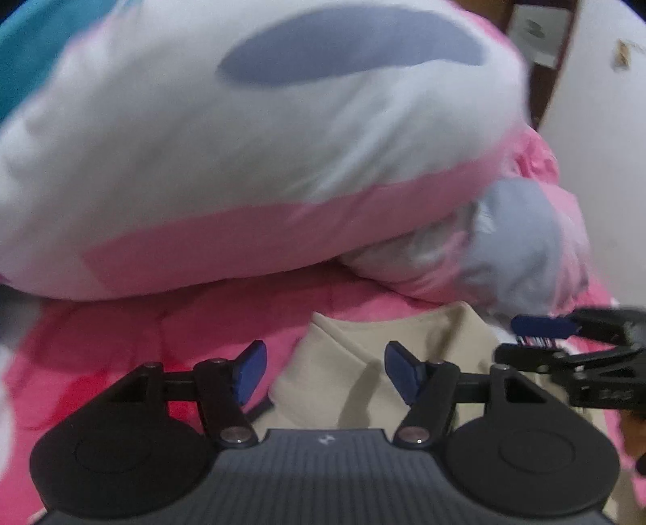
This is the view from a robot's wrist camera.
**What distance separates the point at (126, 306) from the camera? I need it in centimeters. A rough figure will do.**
17 cm

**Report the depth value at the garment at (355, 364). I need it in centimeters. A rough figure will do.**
15 cm

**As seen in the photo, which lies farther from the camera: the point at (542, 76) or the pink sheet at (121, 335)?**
the point at (542, 76)

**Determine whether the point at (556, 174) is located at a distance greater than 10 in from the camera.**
yes

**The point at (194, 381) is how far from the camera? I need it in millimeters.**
86 mm

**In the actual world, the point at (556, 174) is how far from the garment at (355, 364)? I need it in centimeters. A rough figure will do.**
84 cm

